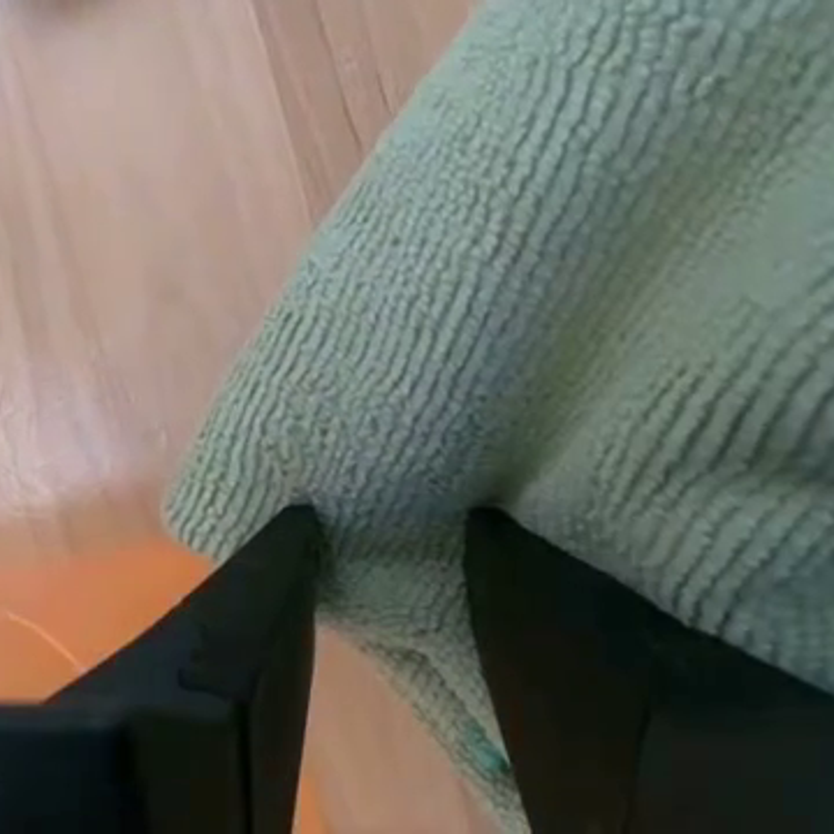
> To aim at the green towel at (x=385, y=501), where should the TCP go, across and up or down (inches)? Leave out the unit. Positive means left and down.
(0.2, -0.4)
